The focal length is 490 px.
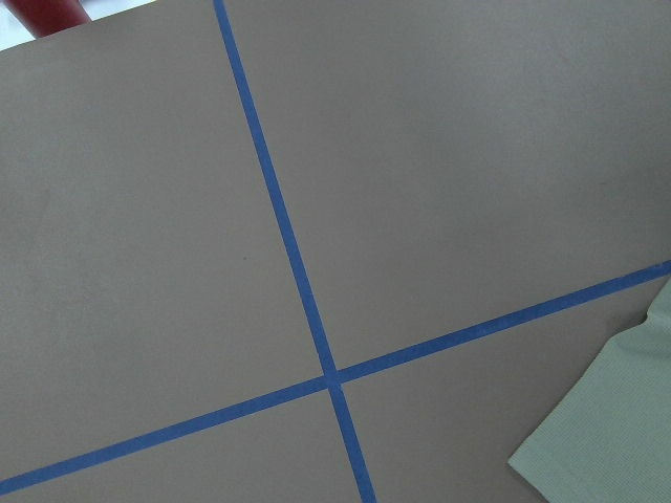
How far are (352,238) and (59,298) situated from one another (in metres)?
0.25

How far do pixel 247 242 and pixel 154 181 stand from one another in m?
0.10

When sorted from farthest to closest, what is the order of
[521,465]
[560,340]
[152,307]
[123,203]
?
[123,203]
[152,307]
[560,340]
[521,465]

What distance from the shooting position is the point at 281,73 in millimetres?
448

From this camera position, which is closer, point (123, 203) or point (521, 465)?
point (521, 465)

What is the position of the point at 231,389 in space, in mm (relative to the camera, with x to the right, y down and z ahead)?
(-80, 102, 370)

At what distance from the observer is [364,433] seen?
1.166 feet

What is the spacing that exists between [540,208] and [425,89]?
144 mm

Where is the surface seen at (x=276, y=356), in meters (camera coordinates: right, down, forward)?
(-0.046, 0.079, 0.375)

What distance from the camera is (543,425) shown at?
347mm

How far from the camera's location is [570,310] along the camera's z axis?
1.214ft

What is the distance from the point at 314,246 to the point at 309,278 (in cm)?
2.7

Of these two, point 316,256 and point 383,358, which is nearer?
point 383,358

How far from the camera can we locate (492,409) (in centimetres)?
35.4

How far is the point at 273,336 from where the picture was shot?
0.38 m

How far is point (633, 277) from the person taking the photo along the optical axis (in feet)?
1.23

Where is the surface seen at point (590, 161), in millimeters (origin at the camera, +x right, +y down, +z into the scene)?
(211, -77, 403)

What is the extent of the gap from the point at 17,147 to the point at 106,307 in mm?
184

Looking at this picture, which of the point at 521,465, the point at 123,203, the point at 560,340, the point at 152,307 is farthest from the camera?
the point at 123,203

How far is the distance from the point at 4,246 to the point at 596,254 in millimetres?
489

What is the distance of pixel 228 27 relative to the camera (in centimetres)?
46.7

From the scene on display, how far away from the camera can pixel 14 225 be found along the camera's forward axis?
422mm

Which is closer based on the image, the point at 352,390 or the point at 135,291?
the point at 352,390
